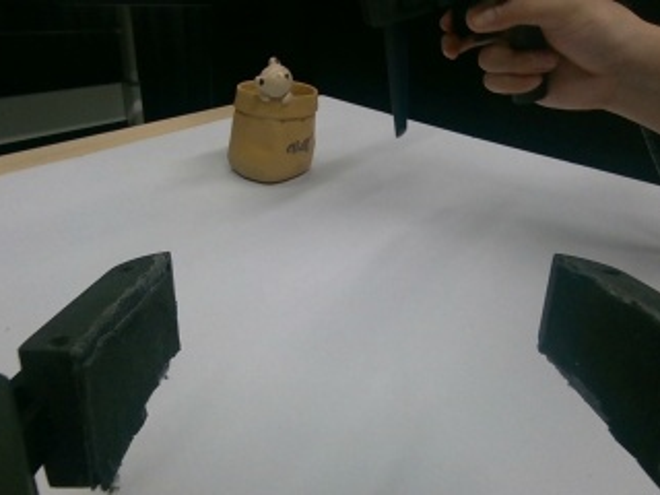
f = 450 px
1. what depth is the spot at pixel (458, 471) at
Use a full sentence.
The camera's distance to the spot at pixel (458, 471) comes out to 7.6 inches.
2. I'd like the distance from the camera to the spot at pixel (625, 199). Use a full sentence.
Measured from the camera, the spot at pixel (625, 199) is 18.7 inches away.
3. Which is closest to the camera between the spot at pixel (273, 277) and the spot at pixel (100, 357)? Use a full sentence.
Measured from the camera, the closer of the spot at pixel (273, 277) and the spot at pixel (100, 357) is the spot at pixel (100, 357).
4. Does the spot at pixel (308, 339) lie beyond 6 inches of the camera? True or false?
True.
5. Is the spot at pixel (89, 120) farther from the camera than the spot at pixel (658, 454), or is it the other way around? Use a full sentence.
As for the spot at pixel (89, 120) and the spot at pixel (658, 454), the farther away is the spot at pixel (89, 120).
